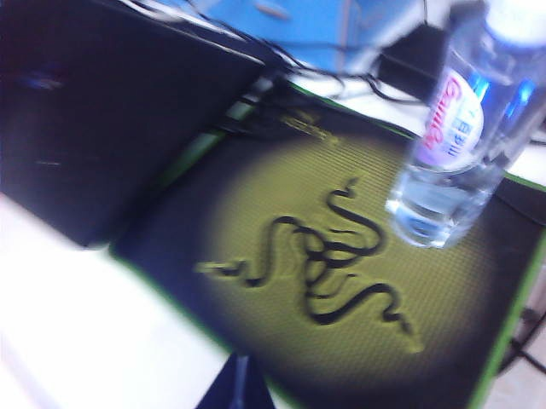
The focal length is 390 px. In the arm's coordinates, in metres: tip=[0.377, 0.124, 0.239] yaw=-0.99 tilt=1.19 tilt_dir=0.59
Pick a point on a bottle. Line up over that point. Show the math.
Bottle: at (452, 145)
Spot straight below the gripper: below the picture
Error right in the picture ~ 0.098 m
Error up in the picture ~ 0.124 m
Picture right, in the arm's axes = (cos(yaw), sin(yaw)) = (cos(-0.99), sin(-0.99)) = (0.549, -0.836)
Picture up, in the arm's axes = (-sin(yaw), cos(yaw)) = (0.836, 0.549)
Move = error right * picture right + error up * picture up = 0.098 * (0.549, -0.836) + 0.124 * (0.836, 0.549) = (0.157, -0.014) m
Target = tip + move = (0.377, 0.124) + (0.157, -0.014) = (0.534, 0.110) m
Distance to move = sqrt(0.157**2 + (-0.014)**2) = 0.158 m
Lined up before moving (within 0.02 m)? 0.158 >= 0.02, so no
